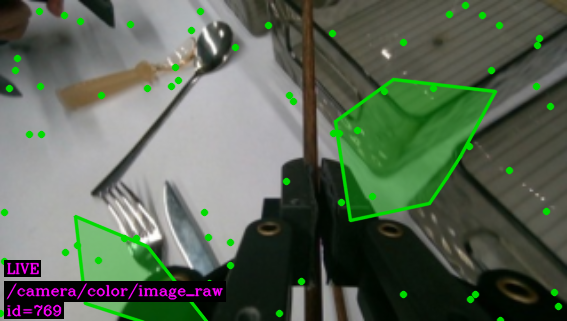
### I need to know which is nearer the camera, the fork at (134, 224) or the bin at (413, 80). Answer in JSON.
{"answer": "fork"}

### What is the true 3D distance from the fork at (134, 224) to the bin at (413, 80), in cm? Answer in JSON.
{"answer_cm": 24.3}

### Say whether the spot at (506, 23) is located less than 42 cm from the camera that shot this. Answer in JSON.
{"answer": true}

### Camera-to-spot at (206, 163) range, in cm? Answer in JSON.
{"answer_cm": 22.3}

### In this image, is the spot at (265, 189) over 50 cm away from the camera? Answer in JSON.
{"answer": false}

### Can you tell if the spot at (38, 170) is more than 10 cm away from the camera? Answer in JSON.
{"answer": true}

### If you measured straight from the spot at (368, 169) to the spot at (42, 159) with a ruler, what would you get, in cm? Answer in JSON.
{"answer_cm": 26.4}

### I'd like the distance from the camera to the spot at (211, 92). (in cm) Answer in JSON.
{"answer_cm": 25.5}

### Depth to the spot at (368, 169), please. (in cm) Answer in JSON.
{"answer_cm": 20.9}

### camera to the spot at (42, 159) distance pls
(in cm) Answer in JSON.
{"answer_cm": 24.0}

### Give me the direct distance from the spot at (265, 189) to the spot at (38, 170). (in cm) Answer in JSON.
{"answer_cm": 19.0}

